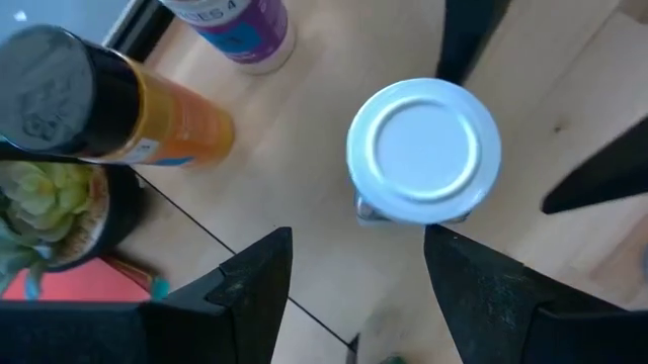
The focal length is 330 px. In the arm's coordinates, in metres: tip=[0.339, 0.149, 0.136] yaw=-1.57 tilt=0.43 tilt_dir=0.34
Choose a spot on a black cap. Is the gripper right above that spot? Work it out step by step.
Black cap: pixel (91, 101)
Spot straight below the gripper: (366, 222)
Error right in the image ≈ -0.087 m
Error up in the image ≈ 0.047 m
Image right, in the arm's axes = (cos(yaw), sin(yaw)) = (cos(-1.57), sin(-1.57)) = (0.001, -1.000)
Image up, in the arm's axes = (-sin(yaw), cos(yaw)) = (1.000, 0.001)
Move = error right · image right + error up · image up = -0.087 · (0.001, -1.000) + 0.047 · (1.000, 0.001) = (0.047, 0.087) m
Goal = tip + move = (0.339, 0.149) + (0.047, 0.087) = (0.386, 0.236) m
Distance to move = √(0.047² + 0.087²) = 0.099 m
Lined up (within 0.02 m)? 0.099 ≥ 0.02, so no
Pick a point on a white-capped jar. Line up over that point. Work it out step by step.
White-capped jar: pixel (423, 151)
Spot straight below the gripper: (366, 222)
Error right in the image ≈ 0.021 m
Error up in the image ≈ 0.028 m
Image right, in the arm's axes = (cos(yaw), sin(yaw)) = (cos(-1.57), sin(-1.57)) = (0.001, -1.000)
Image up, in the arm's axes = (-sin(yaw), cos(yaw)) = (1.000, 0.001)
Move = error right · image right + error up · image up = 0.021 · (0.001, -1.000) + 0.028 · (1.000, 0.001) = (0.028, -0.021) m
Goal = tip + move = (0.339, 0.149) + (0.028, -0.021) = (0.367, 0.128) m
Distance to move = √(0.028² + (-0.021)²) = 0.035 m
Lined up already (within 0.02 m)? 0.035 ≥ 0.02, so no
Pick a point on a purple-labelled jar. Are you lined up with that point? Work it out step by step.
Purple-labelled jar: pixel (238, 30)
Spot straight below the gripper: (366, 222)
Error right in the image ≈ -0.056 m
Error up in the image ≈ 0.094 m
Image right, in the arm's axes = (cos(yaw), sin(yaw)) = (cos(-1.57), sin(-1.57)) = (0.001, -1.000)
Image up, in the arm's axes = (-sin(yaw), cos(yaw)) = (1.000, 0.001)
Move = error right · image right + error up · image up = -0.056 · (0.001, -1.000) + 0.094 · (1.000, 0.001) = (0.094, 0.056) m
Goal = tip + move = (0.339, 0.149) + (0.094, 0.056) = (0.433, 0.205) m
Distance to move = √(0.094² + 0.056²) = 0.109 m
Lined up (within 0.02 m)? 0.109 ≥ 0.02, so no
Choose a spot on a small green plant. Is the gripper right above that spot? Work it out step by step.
Small green plant: pixel (46, 202)
Spot straight below the gripper: (366, 222)
Error right in the image ≈ -0.193 m
Error up in the image ≈ 0.013 m
Image right, in the arm's axes = (cos(yaw), sin(yaw)) = (cos(-1.57), sin(-1.57)) = (0.001, -1.000)
Image up, in the arm's axes = (-sin(yaw), cos(yaw)) = (1.000, 0.001)
Move = error right · image right + error up · image up = -0.193 · (0.001, -1.000) + 0.013 · (1.000, 0.001) = (0.013, 0.193) m
Goal = tip + move = (0.339, 0.149) + (0.013, 0.193) = (0.352, 0.342) m
Distance to move = √(0.013² + 0.193²) = 0.193 m
Lined up (within 0.02 m)? 0.193 ≥ 0.02, so no
